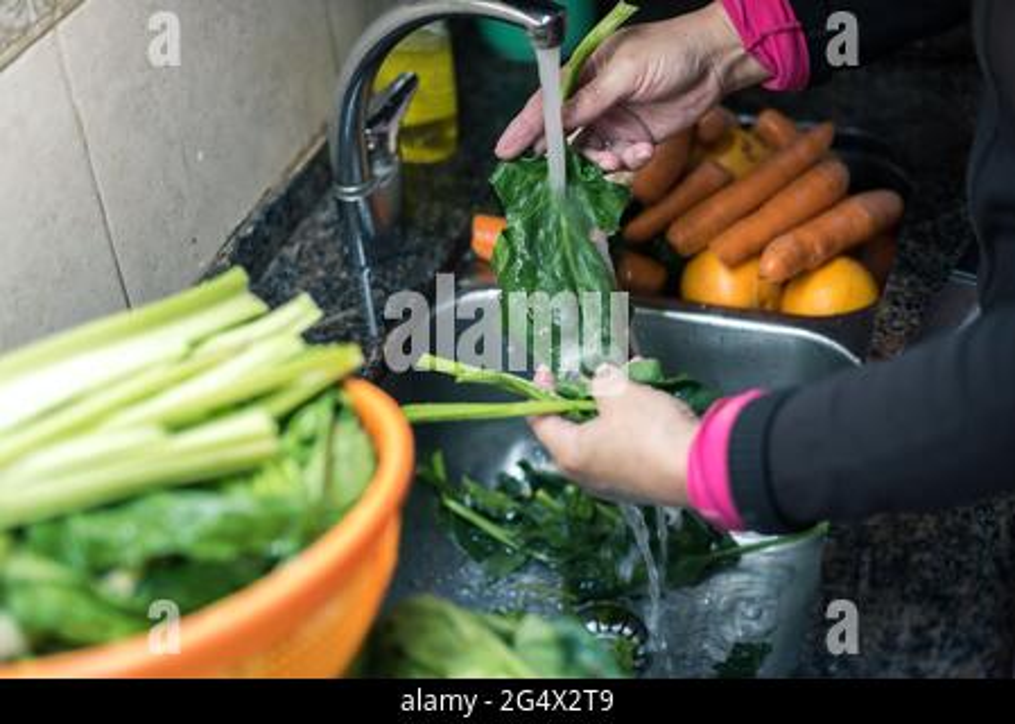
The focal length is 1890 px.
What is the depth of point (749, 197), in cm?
153.7
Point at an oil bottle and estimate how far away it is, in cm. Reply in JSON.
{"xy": [430, 96], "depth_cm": 159.4}
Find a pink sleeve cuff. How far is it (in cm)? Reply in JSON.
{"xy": [715, 462], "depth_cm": 109.6}
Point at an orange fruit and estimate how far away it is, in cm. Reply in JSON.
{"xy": [830, 290], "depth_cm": 147.7}
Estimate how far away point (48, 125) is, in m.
1.223
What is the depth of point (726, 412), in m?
1.103
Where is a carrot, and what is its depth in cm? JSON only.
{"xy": [749, 191], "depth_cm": 153.9}
